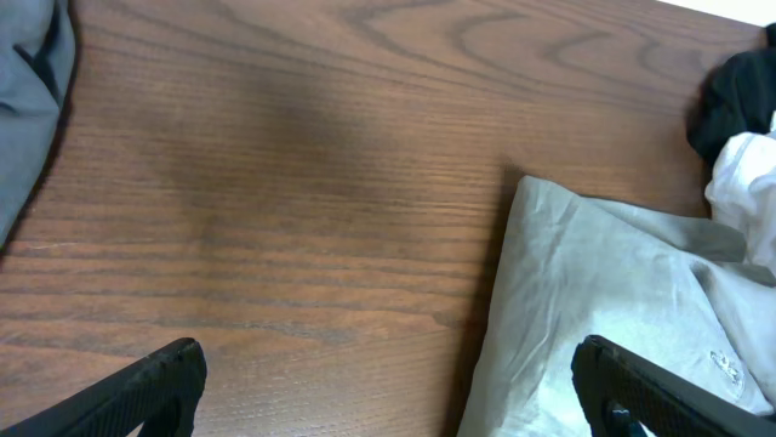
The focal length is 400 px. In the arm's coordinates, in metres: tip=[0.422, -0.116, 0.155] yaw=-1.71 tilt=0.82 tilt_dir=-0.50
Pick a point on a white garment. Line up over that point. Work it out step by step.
White garment: at (610, 266)
Going straight down, the gripper lands at: (294, 346)
Gap right in the image ≈ 0.171 m
Gap up in the image ≈ 0.048 m
Image right, in the arm's axes = (cos(yaw), sin(yaw)) = (cos(-1.71), sin(-1.71)) = (-0.139, -0.990)
Image up, in the arm's axes = (-sin(yaw), cos(yaw)) = (0.990, -0.139)
Move = gap right * image right + gap up * image up = 0.171 * (-0.139, -0.990) + 0.048 * (0.990, -0.139) = (0.024, -0.176) m
Target = tip + move = (0.422, -0.116) + (0.024, -0.176) = (0.446, -0.292) m
Distance to move = sqrt(0.024^2 + (-0.176)^2) = 0.178 m
Lined up to begin with (within 0.02 m)? 0.178 >= 0.02, so no
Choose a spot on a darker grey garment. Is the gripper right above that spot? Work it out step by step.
Darker grey garment: at (36, 30)
Going straight down, the gripper lands at: (294, 346)
Gap right in the image ≈ -0.158 m
Gap up in the image ≈ 0.167 m
Image right, in the arm's axes = (cos(yaw), sin(yaw)) = (cos(-1.71), sin(-1.71)) = (-0.139, -0.990)
Image up, in the arm's axes = (-sin(yaw), cos(yaw)) = (0.990, -0.139)
Move = gap right * image right + gap up * image up = -0.158 * (-0.139, -0.990) + 0.167 * (0.990, -0.139) = (0.187, 0.133) m
Target = tip + move = (0.422, -0.116) + (0.187, 0.133) = (0.609, 0.017) m
Distance to move = sqrt(0.187^2 + 0.133^2) = 0.229 m
Lined up (within 0.02 m)? 0.229 >= 0.02, so no
